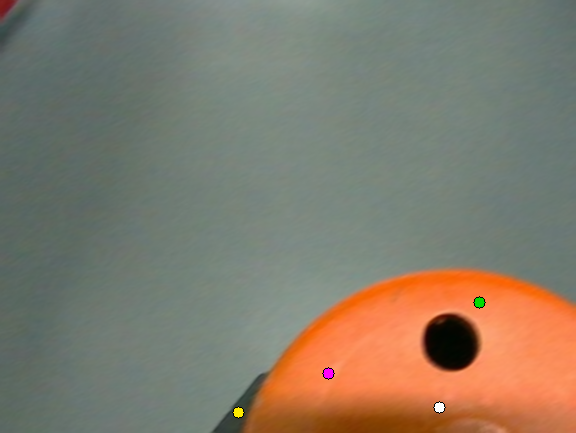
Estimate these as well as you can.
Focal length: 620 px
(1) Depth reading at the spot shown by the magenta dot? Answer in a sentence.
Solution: From the lens, the spot shown by the magenta dot is about 6.8 cm away.
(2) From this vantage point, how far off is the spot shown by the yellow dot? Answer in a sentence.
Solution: The spot shown by the yellow dot is at a depth of 7.6 cm.
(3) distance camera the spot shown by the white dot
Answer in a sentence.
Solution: The range from the camera to the spot shown by the white dot is 6.6 cm.
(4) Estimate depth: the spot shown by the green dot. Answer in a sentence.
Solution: From the viewpoint of this photo, the spot shown by the green dot is 6.6 cm away.
